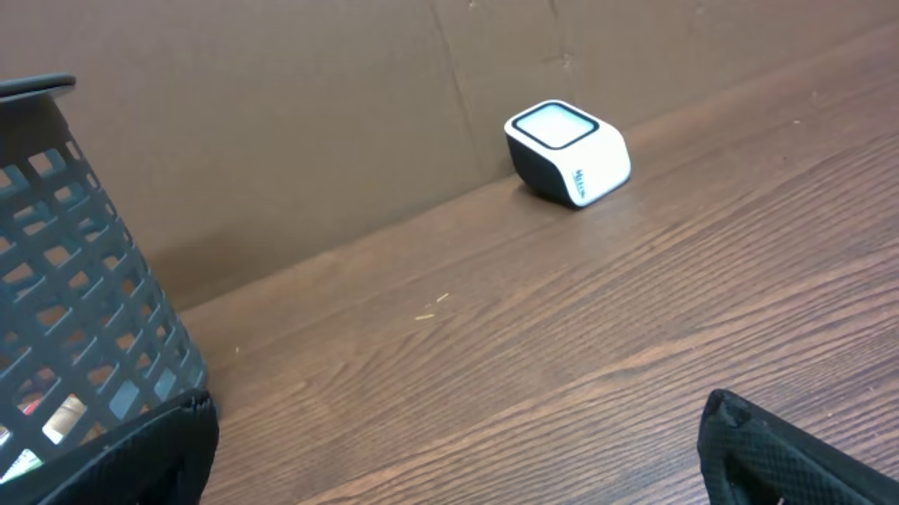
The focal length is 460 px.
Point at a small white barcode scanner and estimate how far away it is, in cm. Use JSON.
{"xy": [566, 146], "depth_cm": 48.5}
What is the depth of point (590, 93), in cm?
61.9
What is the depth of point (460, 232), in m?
0.55
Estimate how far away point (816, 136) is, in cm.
46.5
